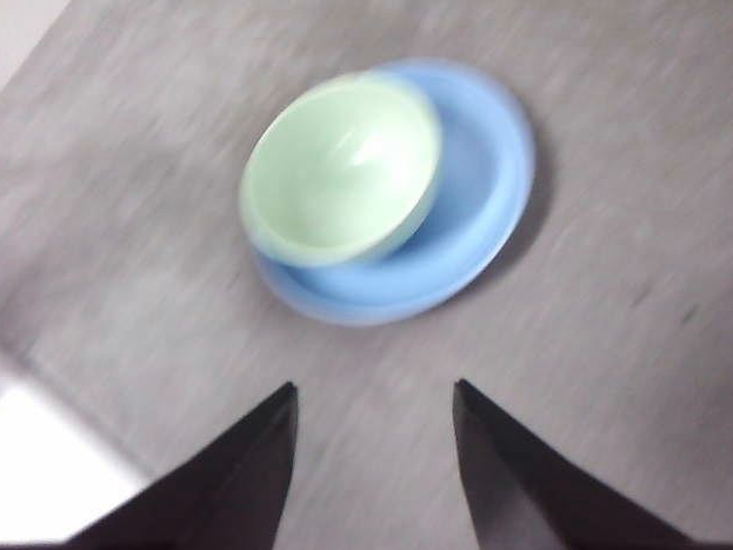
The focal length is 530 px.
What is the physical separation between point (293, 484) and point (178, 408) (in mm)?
112

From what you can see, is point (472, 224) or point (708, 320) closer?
point (708, 320)

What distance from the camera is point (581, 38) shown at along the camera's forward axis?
0.38 meters

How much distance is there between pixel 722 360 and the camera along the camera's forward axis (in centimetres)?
26.5

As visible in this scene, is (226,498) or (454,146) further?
(454,146)

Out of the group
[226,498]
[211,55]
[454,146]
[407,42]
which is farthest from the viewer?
[211,55]

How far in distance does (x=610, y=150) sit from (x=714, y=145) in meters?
0.06

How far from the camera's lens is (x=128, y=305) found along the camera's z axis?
44.8 cm

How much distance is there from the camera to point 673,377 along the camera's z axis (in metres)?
0.27

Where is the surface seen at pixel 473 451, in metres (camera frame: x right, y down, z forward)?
(0.020, 0.034, 0.102)

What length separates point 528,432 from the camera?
0.313 feet

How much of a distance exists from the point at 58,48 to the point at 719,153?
0.72 metres

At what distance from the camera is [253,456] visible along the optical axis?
9.0 cm

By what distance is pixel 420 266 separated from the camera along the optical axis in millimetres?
354

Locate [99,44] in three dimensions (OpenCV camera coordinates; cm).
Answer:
(-31.5, -27.3, 63.2)

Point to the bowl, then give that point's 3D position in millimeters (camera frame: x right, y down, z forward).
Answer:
(341, 166), at (-19, -82, 401)

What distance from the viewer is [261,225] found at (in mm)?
355

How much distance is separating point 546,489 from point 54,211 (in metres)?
0.58
